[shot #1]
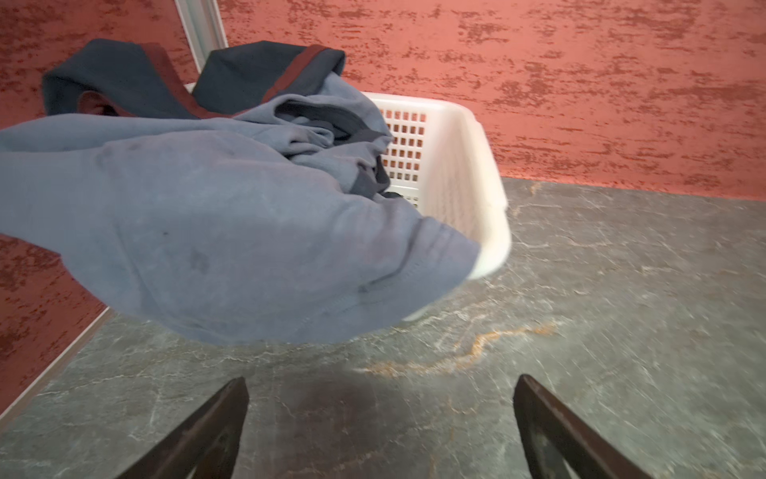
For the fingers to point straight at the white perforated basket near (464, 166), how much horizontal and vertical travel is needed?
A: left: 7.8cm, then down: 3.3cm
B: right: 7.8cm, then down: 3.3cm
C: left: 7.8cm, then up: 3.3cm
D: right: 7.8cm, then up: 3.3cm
D
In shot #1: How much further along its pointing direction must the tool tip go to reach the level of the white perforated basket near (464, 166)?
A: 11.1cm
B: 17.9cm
B
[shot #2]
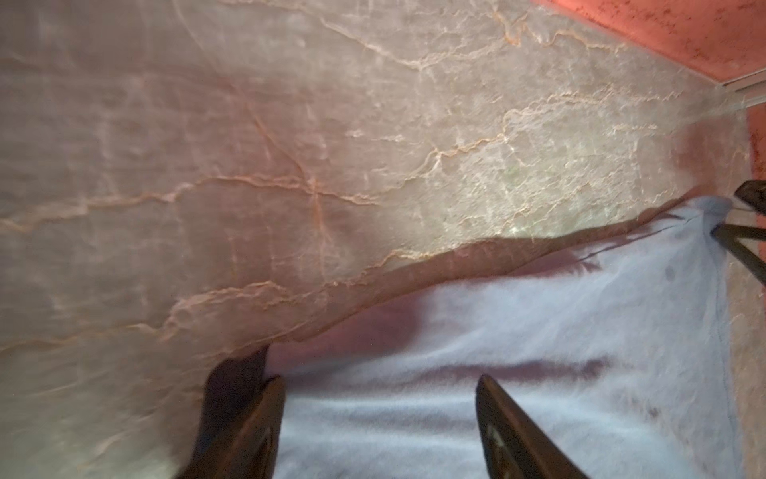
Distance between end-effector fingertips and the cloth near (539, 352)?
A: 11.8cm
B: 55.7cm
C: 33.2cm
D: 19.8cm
A
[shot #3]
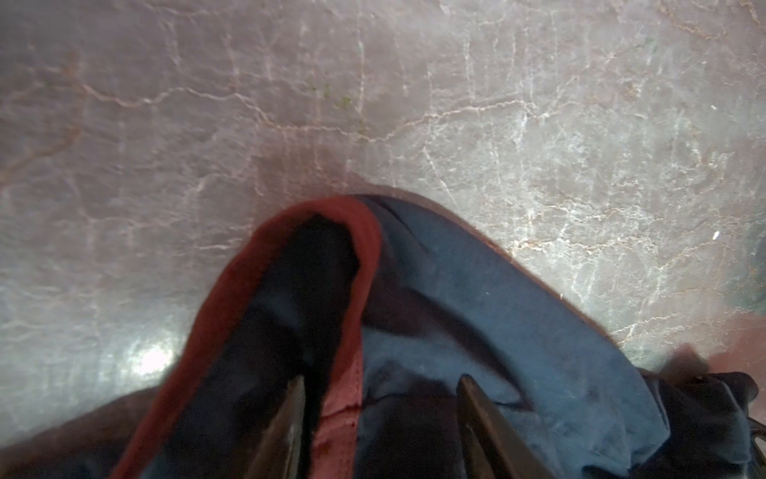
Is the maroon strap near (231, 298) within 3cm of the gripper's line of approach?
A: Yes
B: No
B
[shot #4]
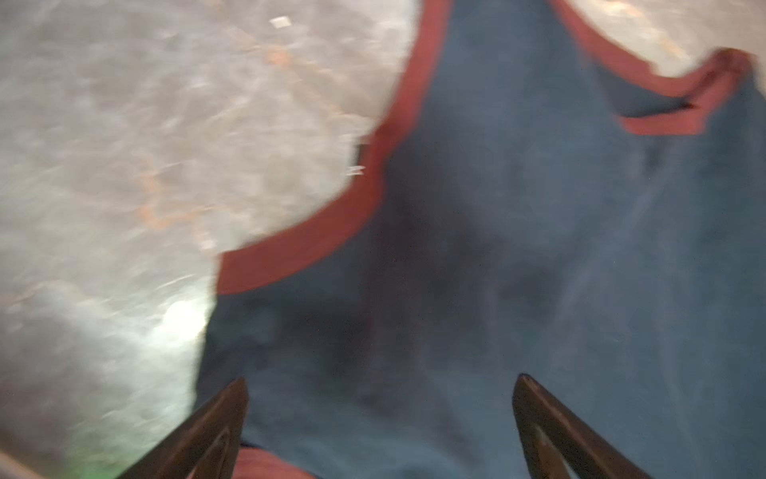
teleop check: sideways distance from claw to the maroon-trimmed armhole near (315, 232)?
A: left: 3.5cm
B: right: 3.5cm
A
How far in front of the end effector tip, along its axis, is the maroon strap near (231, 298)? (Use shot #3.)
1.3cm
